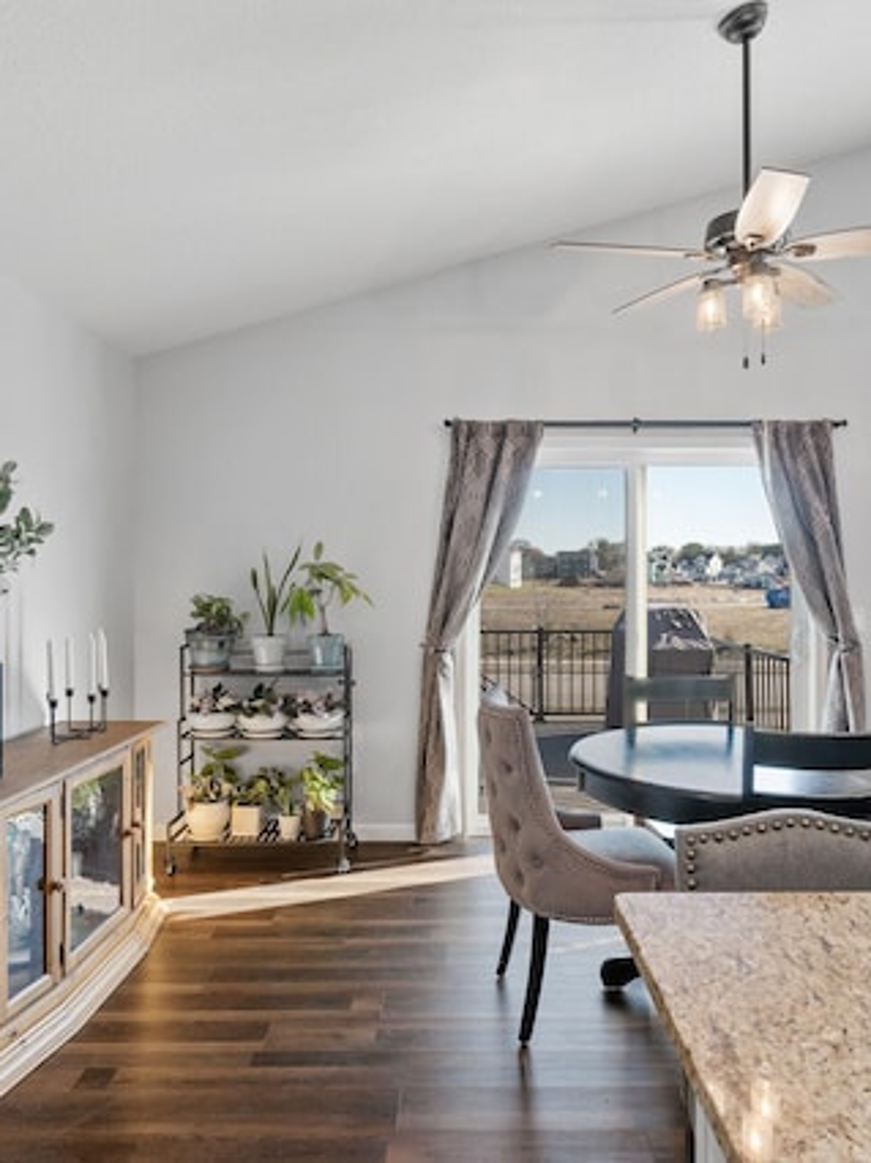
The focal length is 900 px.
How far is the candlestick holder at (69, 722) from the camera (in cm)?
330.4
